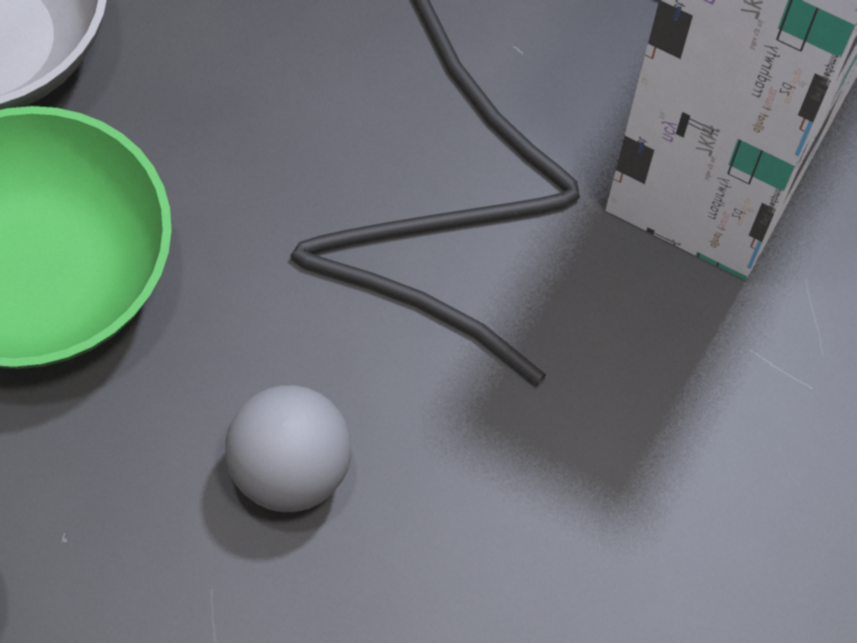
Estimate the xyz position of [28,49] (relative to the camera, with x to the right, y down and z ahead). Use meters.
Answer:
(-0.154, -0.105, 0.708)

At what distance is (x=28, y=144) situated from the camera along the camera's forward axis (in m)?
0.67

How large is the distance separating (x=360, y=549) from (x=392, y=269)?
0.356 feet

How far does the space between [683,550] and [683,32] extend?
7.08 inches

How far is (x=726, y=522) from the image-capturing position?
0.64 m

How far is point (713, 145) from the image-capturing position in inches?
24.35

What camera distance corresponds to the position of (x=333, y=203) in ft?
2.26

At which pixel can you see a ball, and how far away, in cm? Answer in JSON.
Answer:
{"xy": [288, 448], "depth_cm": 60.2}

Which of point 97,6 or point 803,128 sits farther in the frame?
point 97,6

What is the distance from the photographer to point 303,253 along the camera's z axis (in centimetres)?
67.3

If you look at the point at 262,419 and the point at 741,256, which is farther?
the point at 741,256

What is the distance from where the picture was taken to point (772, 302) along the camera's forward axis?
0.68m

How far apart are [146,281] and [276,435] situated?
0.08 meters

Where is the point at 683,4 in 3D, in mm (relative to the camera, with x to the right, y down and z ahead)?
(78, -97, 564)

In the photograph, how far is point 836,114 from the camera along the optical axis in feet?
2.34

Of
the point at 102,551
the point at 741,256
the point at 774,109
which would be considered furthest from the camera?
the point at 741,256

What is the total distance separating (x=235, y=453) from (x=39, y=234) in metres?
0.13

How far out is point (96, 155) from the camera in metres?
0.67
